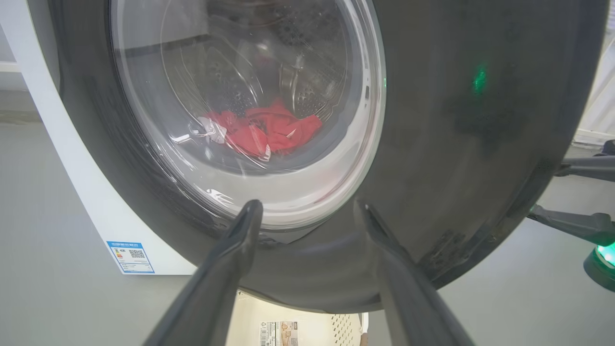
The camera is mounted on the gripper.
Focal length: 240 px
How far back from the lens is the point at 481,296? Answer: 63.6 centimeters from the camera.
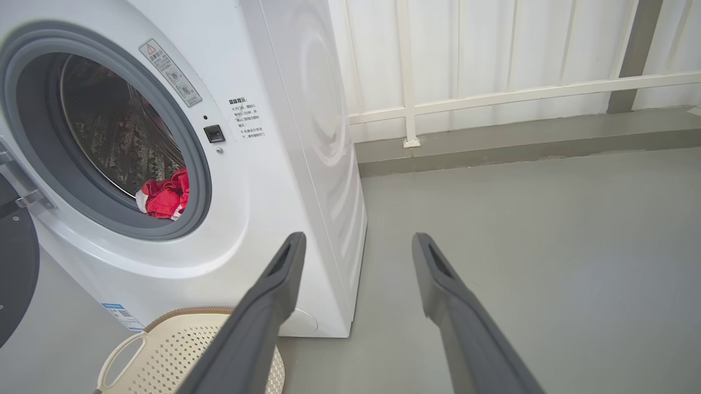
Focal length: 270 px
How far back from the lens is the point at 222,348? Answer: 6.2 centimeters from the camera.
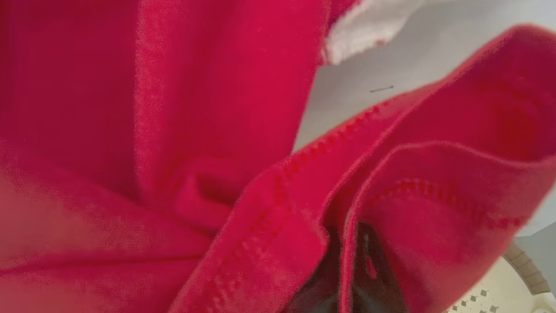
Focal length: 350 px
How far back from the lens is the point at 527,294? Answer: 17.1 centimeters from the camera.
